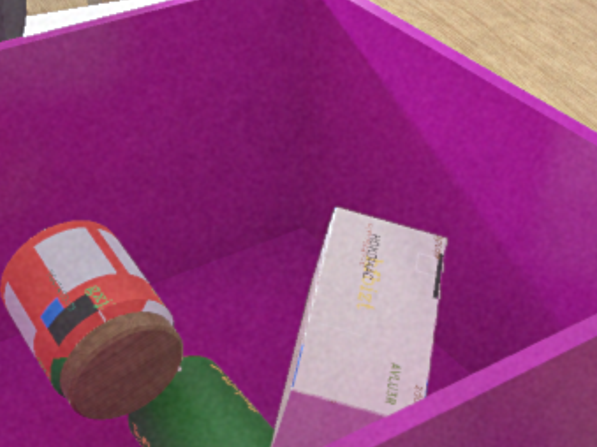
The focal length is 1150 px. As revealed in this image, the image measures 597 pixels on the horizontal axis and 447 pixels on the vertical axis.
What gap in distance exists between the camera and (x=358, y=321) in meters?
0.61

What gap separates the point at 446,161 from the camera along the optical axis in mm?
721

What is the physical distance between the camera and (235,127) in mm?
828

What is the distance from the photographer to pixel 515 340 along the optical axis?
0.72 m

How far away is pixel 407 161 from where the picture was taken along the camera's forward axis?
0.76 m

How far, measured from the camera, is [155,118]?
0.79 meters

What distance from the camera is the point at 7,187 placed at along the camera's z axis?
0.75 meters

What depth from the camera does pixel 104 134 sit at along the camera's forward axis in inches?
30.25
